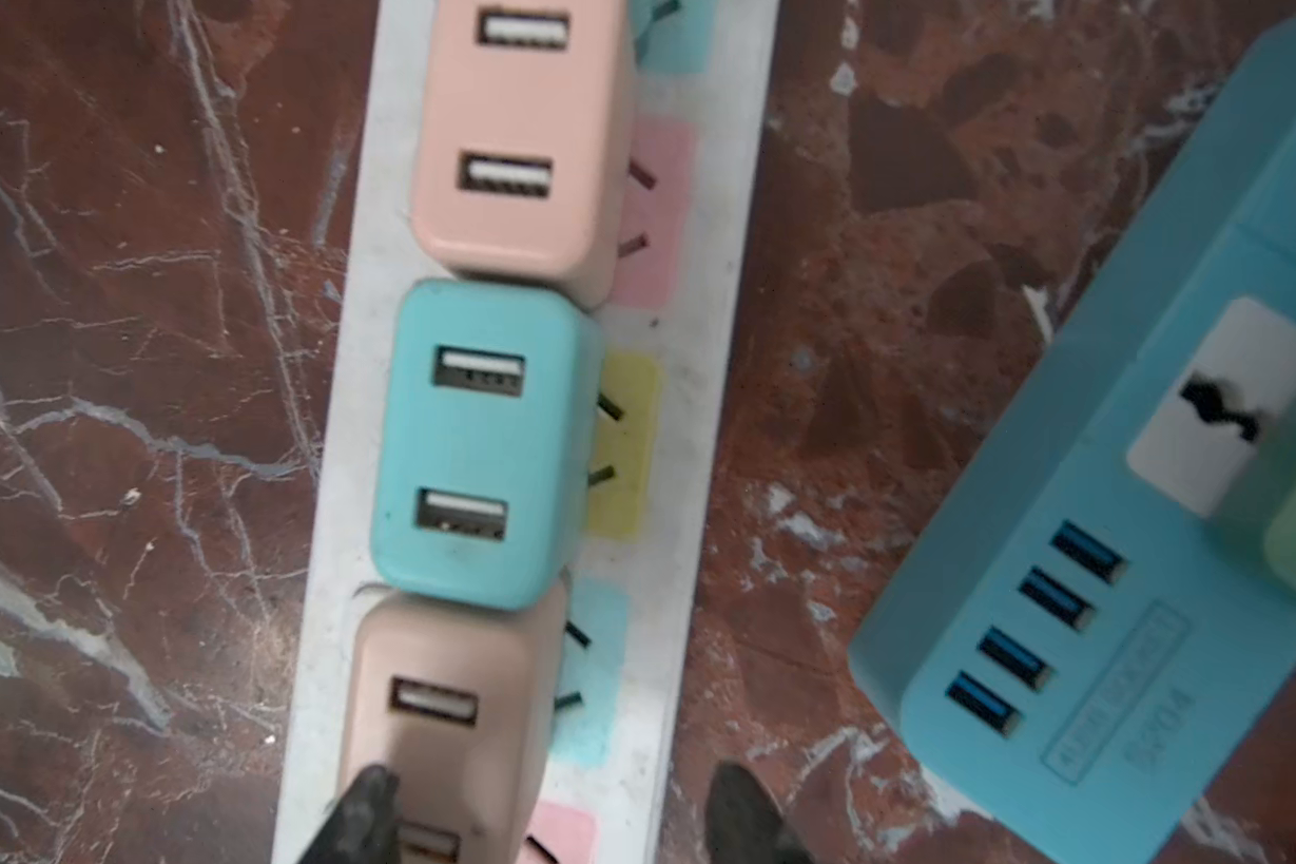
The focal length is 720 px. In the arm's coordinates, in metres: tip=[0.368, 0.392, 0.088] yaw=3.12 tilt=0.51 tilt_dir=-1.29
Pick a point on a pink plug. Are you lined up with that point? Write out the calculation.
Pink plug: pixel (451, 738)
Spot straight below the gripper: (541, 779)
Error right in the picture ≈ -0.012 m
Error up in the picture ≈ 0.006 m
Picture right, in the arm's axes = (cos(yaw), sin(yaw)) = (cos(3.12), sin(3.12)) = (-1.000, 0.022)
Picture up, in the arm's axes = (-sin(yaw), cos(yaw)) = (-0.022, -1.000)
Move = error right × picture right + error up × picture up = -0.012 × (-1.000, 0.022) + 0.006 × (-0.022, -1.000) = (0.012, -0.006) m
Target = tip + move = (0.368, 0.392) + (0.012, -0.006) = (0.380, 0.386) m
Length of the move = √(0.012² + (-0.006)²) = 0.013 m
Lined up (within 0.02 m)? 0.013 < 0.02, so yes
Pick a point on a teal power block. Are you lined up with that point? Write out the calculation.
Teal power block: pixel (1093, 628)
Spot straight below the gripper: (541, 779)
Error right in the picture ≈ 0.092 m
Error up in the picture ≈ 0.010 m
Picture right, in the arm's axes = (cos(yaw), sin(yaw)) = (cos(3.12), sin(3.12)) = (-1.000, 0.022)
Picture up, in the arm's axes = (-sin(yaw), cos(yaw)) = (-0.022, -1.000)
Move = error right × picture right + error up × picture up = 0.092 × (-1.000, 0.022) + 0.010 × (-0.022, -1.000) = (-0.092, -0.008) m
Target = tip + move = (0.368, 0.392) + (-0.092, -0.008) = (0.276, 0.384) m
Length of the move = √((-0.092)² + (-0.008)²) = 0.092 m
Lined up (within 0.02 m)? 0.092 ≥ 0.02, so no
